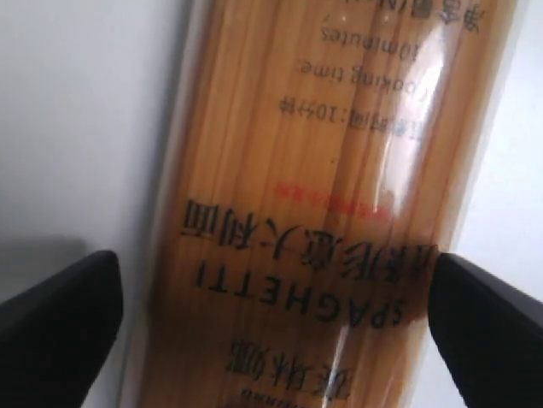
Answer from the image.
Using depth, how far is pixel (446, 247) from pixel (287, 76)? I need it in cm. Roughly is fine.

7 cm

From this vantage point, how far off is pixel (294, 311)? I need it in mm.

118 mm

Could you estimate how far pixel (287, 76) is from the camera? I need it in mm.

106 mm

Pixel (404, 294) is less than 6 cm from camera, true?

no

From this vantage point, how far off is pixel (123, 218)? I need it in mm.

133 mm

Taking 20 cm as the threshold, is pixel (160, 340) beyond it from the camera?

no

